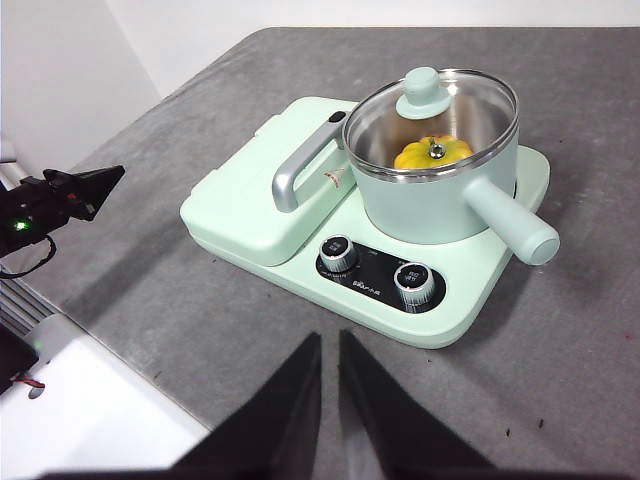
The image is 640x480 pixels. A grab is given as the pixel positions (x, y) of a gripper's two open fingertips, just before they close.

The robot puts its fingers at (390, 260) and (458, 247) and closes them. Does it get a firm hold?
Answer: No

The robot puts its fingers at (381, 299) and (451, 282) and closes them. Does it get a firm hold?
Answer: Yes

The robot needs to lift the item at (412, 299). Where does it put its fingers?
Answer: [[384, 292], [446, 280]]

